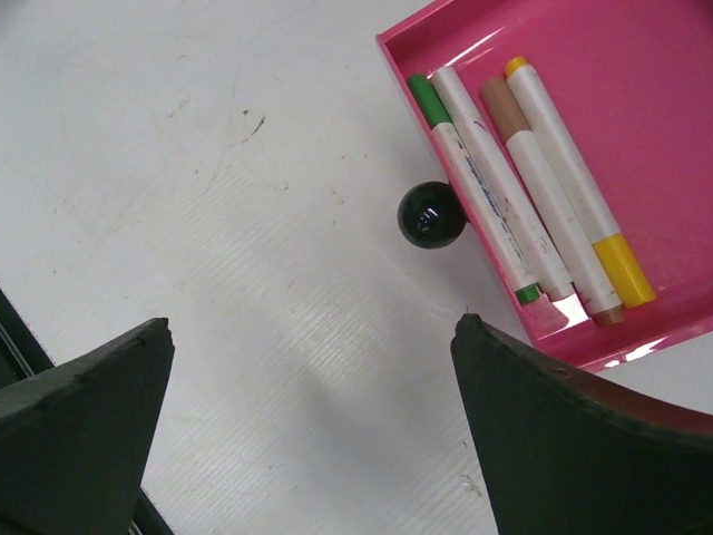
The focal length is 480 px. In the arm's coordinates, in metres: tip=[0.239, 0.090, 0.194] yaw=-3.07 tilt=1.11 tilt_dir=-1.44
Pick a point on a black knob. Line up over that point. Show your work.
Black knob: pixel (431, 217)
Where the gripper would land: (349, 356)
Error right in the picture ≈ 0.044 m
Error up in the picture ≈ 0.053 m
Picture right, in the arm's axes = (cos(yaw), sin(yaw)) = (cos(-3.07), sin(-3.07)) = (-0.997, -0.072)
Picture up, in the arm's axes = (-sin(yaw), cos(yaw)) = (0.072, -0.997)
Move = error right · picture right + error up · picture up = 0.044 · (-0.997, -0.072) + 0.053 · (0.072, -0.997) = (-0.040, -0.056) m
Goal = tip + move = (0.239, 0.090) + (-0.040, -0.056) = (0.199, 0.034) m
Distance to move = √((-0.040)² + (-0.056)²) = 0.069 m
Lined up before the move (within 0.02 m)? 0.069 ≥ 0.02, so no
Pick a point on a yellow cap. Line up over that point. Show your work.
Yellow cap: pixel (615, 255)
Where the gripper would land: (349, 356)
Error right in the picture ≈ 0.119 m
Error up in the picture ≈ 0.035 m
Picture right, in the arm's axes = (cos(yaw), sin(yaw)) = (cos(-3.07), sin(-3.07)) = (-0.997, -0.072)
Picture up, in the arm's axes = (-sin(yaw), cos(yaw)) = (0.072, -0.997)
Move = error right · picture right + error up · picture up = 0.119 · (-0.997, -0.072) + 0.035 · (0.072, -0.997) = (-0.116, -0.043) m
Goal = tip + move = (0.239, 0.090) + (-0.116, -0.043) = (0.123, 0.047) m
Distance to move = √((-0.116)² + (-0.043)²) = 0.124 m
Lined up before the move (within 0.02 m)? 0.124 ≥ 0.02, so no
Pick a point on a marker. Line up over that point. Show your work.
Marker: pixel (598, 223)
Where the gripper would land: (349, 356)
Error right in the picture ≈ 0.114 m
Error up in the picture ≈ 0.049 m
Picture right, in the arm's axes = (cos(yaw), sin(yaw)) = (cos(-3.07), sin(-3.07)) = (-0.997, -0.072)
Picture up, in the arm's axes = (-sin(yaw), cos(yaw)) = (0.072, -0.997)
Move = error right · picture right + error up · picture up = 0.114 · (-0.997, -0.072) + 0.049 · (0.072, -0.997) = (-0.110, -0.057) m
Goal = tip + move = (0.239, 0.090) + (-0.110, -0.057) = (0.129, 0.033) m
Distance to move = √((-0.110)² + (-0.057)²) = 0.124 m
Lined up before the move (within 0.02 m)? 0.124 ≥ 0.02, so no
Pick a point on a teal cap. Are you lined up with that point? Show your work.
Teal cap: pixel (421, 83)
Where the gripper would land: (349, 356)
Error right in the picture ≈ 0.045 m
Error up in the picture ≈ 0.126 m
Picture right, in the arm's axes = (cos(yaw), sin(yaw)) = (cos(-3.07), sin(-3.07)) = (-0.997, -0.072)
Picture up, in the arm's axes = (-sin(yaw), cos(yaw)) = (0.072, -0.997)
Move = error right · picture right + error up · picture up = 0.045 · (-0.997, -0.072) + 0.126 · (0.072, -0.997) = (-0.036, -0.129) m
Goal = tip + move = (0.239, 0.090) + (-0.036, -0.129) = (0.203, -0.039) m
Distance to move = √((-0.036)² + (-0.129)²) = 0.134 m
Lined up (within 0.02 m)? 0.134 ≥ 0.02, so no
